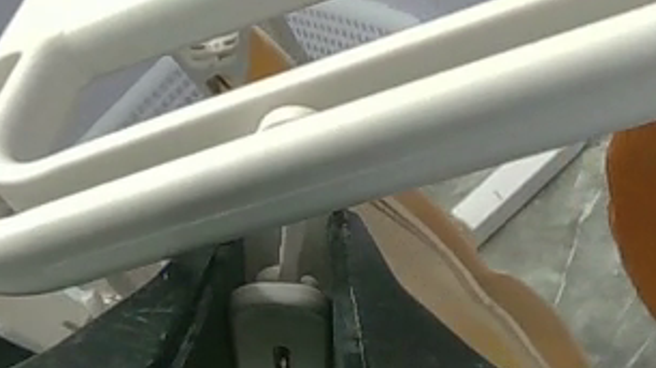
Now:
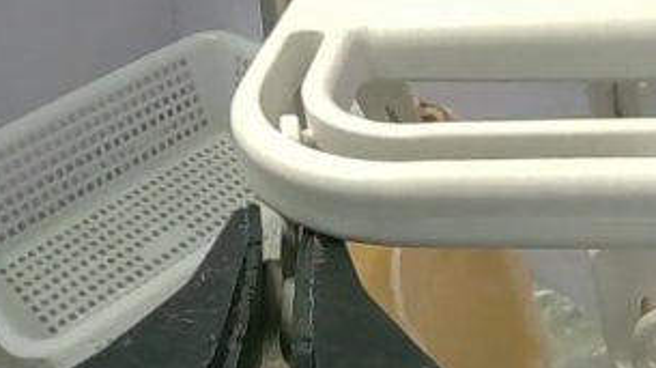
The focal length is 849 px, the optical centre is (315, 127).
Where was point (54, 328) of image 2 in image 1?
hidden
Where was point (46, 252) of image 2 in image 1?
hidden
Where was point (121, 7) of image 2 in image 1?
out of view
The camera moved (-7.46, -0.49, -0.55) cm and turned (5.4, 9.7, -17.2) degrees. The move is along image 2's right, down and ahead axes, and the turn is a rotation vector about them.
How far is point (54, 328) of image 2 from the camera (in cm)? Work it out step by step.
Same point in image 1: hidden, so can't triangulate
Estimated depth ~ 69.2 cm
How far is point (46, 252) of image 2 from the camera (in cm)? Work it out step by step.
Same point in image 1: hidden, so can't triangulate
Estimated depth ~ 76.5 cm
